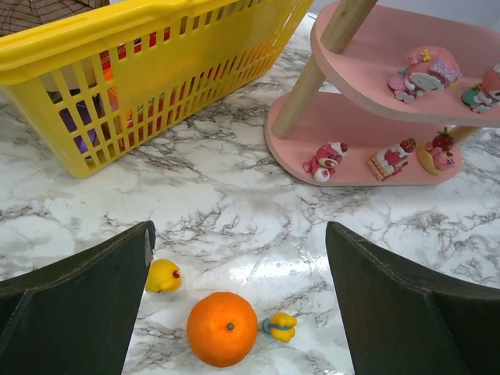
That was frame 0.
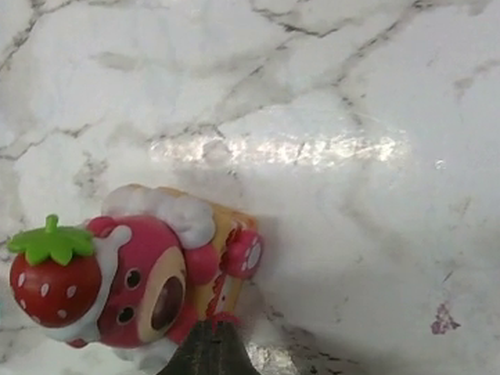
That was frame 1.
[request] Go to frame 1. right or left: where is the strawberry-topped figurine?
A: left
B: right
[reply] A
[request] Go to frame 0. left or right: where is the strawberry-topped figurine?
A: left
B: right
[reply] B
